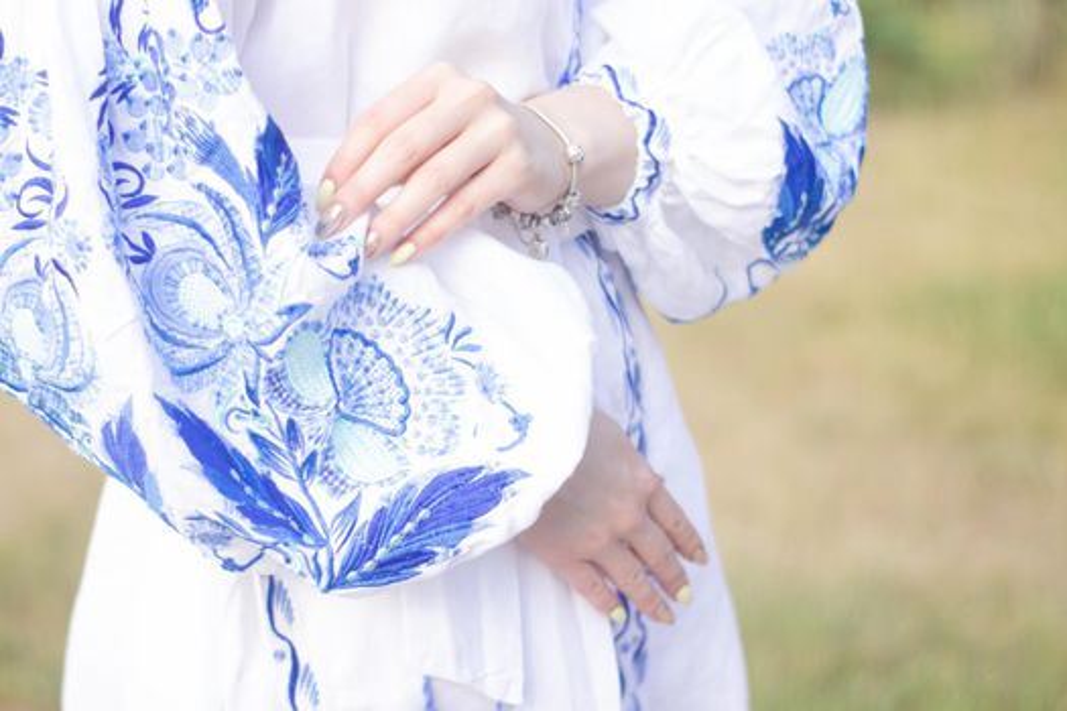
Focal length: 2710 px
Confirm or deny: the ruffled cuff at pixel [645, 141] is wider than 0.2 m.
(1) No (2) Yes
(1)
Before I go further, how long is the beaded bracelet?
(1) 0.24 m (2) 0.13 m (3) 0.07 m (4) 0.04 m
(3)
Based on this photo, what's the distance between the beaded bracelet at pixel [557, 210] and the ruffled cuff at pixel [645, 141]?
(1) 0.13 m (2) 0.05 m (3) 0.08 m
(3)
